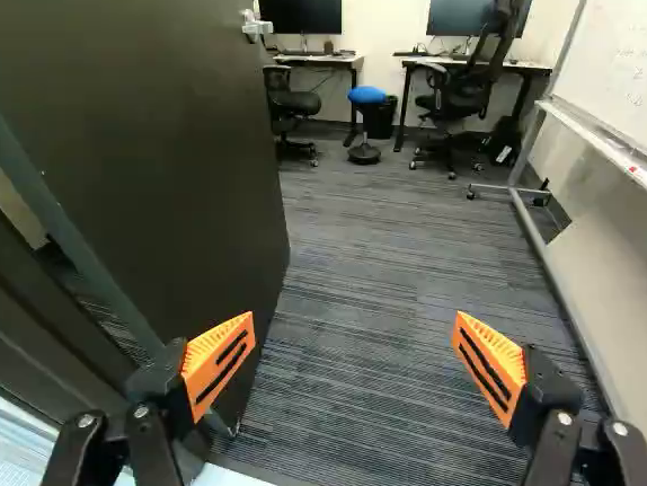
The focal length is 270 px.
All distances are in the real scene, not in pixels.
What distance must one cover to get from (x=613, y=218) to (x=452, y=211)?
87.2 cm

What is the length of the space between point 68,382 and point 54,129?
0.36m

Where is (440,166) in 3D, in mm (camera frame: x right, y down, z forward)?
(1078, -708, 2442)

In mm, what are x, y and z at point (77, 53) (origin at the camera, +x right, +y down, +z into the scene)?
(-293, -225, 347)

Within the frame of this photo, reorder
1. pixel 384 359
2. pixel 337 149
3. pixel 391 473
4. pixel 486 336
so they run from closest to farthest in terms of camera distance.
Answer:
pixel 486 336
pixel 391 473
pixel 384 359
pixel 337 149

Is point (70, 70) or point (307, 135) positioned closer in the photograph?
point (70, 70)

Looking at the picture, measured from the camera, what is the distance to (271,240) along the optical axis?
1139 millimetres

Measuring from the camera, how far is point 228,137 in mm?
737

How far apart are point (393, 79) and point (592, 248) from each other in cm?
252.7

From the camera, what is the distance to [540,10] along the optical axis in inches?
88.29

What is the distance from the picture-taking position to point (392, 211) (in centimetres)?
186.6

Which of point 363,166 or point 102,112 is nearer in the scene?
point 102,112

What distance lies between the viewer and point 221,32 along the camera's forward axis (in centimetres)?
67.8

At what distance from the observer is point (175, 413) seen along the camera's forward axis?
115 millimetres

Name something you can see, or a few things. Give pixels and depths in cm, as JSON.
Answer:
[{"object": "silver handle", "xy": [255, 27], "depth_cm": 81.5}]

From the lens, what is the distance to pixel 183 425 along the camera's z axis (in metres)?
0.12

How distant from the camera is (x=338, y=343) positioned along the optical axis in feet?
3.56

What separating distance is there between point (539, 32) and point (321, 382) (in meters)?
3.40
